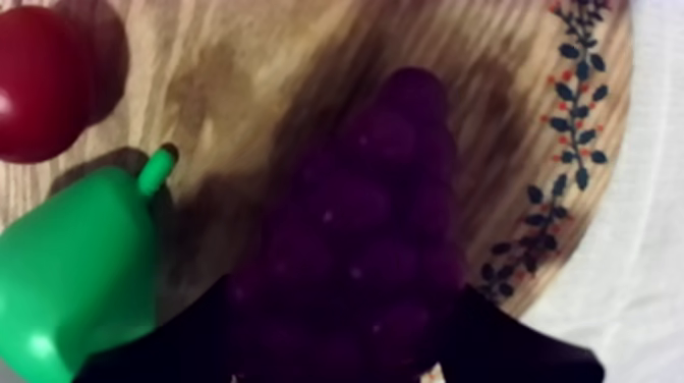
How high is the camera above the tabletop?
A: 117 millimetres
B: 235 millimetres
A
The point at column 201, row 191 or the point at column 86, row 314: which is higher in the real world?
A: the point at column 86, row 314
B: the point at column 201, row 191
A
